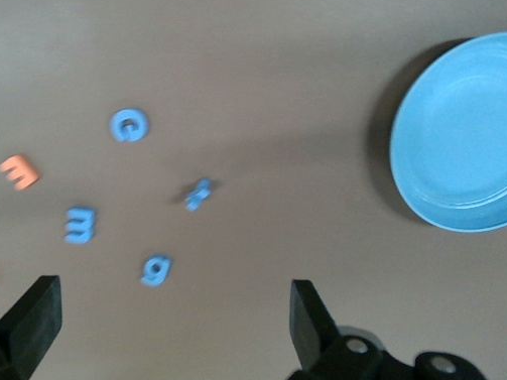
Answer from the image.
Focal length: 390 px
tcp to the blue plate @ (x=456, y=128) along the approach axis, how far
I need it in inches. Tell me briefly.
Roughly 9.3 inches ahead of the tips.
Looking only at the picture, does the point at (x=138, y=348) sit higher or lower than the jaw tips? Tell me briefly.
The point at (x=138, y=348) is lower in the picture.
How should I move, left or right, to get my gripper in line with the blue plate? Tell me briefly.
Right, no doubt.
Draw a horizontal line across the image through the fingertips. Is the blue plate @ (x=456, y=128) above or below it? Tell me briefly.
In the image, the blue plate @ (x=456, y=128) is above the fingertips.
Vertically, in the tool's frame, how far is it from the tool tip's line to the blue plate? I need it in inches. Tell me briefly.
Offset is 2.5 inches up.
